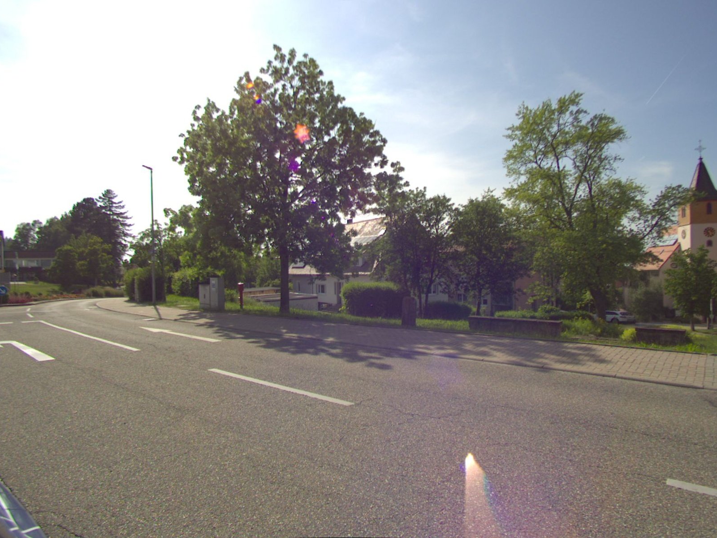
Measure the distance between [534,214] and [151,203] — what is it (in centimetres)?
2730

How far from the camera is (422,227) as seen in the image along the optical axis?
26381 millimetres

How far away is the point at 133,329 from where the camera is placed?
1345 cm

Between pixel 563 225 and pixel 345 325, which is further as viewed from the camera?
pixel 563 225

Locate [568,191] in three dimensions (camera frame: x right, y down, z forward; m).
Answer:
(15.01, -5.40, 32.24)

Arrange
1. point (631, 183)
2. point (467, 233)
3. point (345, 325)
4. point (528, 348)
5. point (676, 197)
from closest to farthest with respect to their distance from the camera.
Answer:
point (528, 348)
point (345, 325)
point (467, 233)
point (676, 197)
point (631, 183)

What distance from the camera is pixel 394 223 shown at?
2892 centimetres

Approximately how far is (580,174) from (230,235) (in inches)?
1025

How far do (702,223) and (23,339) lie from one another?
85.8 meters

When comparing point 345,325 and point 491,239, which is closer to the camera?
point 345,325

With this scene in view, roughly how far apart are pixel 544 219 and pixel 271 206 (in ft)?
83.2

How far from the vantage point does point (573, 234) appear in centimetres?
3395

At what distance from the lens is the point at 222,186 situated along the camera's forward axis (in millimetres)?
16614

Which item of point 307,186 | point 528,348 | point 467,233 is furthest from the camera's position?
point 467,233

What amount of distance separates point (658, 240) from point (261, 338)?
110 feet

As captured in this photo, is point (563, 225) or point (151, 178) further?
point (563, 225)

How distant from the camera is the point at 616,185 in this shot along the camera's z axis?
3192cm

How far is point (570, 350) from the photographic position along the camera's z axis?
8092 millimetres

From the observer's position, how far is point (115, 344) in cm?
987

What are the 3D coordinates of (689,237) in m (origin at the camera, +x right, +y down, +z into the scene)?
(51.65, -4.75, 70.99)

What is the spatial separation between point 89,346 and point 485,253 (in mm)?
23916

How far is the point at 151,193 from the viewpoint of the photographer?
81.2 feet

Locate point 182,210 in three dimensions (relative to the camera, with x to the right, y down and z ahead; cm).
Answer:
(-884, -288, 2219)
